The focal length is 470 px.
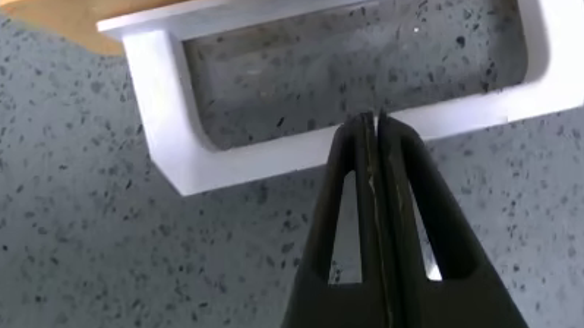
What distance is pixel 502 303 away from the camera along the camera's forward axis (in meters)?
0.071

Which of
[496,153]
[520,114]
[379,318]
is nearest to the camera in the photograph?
[379,318]

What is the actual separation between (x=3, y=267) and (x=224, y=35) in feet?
0.400

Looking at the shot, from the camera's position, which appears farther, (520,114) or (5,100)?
(5,100)

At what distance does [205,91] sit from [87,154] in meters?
0.051

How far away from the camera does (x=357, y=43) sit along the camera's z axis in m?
0.181

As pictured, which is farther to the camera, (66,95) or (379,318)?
(66,95)

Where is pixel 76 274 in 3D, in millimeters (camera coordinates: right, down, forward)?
(-81, 42, 188)

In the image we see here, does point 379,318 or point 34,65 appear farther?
point 34,65

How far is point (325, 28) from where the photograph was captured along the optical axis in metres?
0.181

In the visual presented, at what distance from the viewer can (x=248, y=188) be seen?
184 mm

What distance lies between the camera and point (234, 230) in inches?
7.25

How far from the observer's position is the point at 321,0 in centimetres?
16.0

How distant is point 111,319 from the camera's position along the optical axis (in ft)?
0.615

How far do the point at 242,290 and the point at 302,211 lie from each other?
0.038 m

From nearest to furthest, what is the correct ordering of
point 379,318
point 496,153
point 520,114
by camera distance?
point 379,318 → point 520,114 → point 496,153

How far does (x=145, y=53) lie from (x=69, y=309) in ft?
0.341

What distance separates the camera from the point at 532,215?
176 millimetres

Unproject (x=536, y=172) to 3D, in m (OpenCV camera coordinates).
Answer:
(0.095, 0.003, 0.176)

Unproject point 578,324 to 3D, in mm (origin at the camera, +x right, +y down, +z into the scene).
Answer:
(112, 63, 175)

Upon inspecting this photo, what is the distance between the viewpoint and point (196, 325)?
0.608ft

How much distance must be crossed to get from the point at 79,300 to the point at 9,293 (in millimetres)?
27

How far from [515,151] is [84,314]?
0.581 ft
